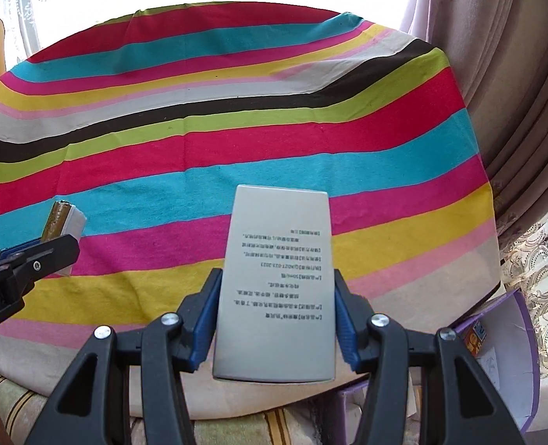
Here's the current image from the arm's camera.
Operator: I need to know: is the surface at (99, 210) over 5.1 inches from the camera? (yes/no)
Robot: Yes
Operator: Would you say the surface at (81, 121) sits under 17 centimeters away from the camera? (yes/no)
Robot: No
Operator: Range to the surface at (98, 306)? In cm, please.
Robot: Approximately 15.4 centimeters.
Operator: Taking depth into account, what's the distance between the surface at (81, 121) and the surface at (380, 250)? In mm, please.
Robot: Just about 477 millimeters.
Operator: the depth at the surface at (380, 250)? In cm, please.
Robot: It's about 21.2 centimeters away.
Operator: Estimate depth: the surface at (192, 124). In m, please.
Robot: Around 0.288 meters.
